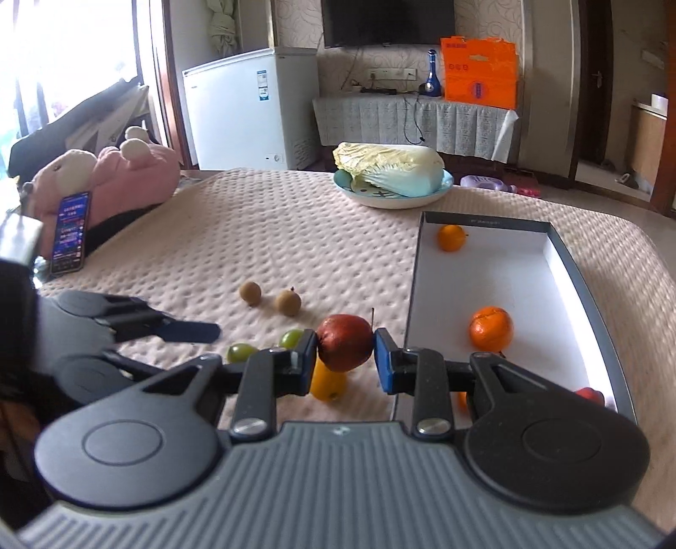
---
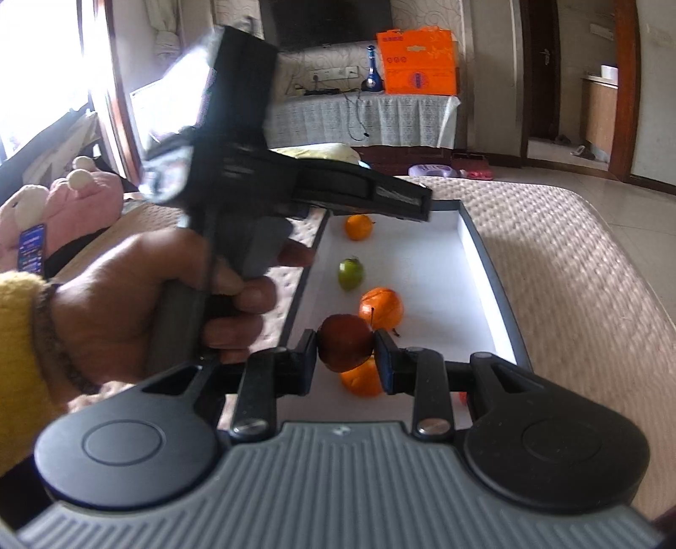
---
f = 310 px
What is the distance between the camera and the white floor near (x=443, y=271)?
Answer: 0.32 m
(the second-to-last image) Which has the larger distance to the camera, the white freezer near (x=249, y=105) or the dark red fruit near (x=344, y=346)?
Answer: The white freezer
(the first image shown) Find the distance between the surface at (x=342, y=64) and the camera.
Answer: 1.95 m
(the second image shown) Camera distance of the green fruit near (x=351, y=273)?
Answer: 0.31 m
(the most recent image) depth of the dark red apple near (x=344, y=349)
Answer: 0.12 m
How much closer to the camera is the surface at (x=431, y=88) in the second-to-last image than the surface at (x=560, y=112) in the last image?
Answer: 0.73 m
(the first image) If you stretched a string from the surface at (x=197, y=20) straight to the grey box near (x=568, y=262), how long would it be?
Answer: 2.82 m
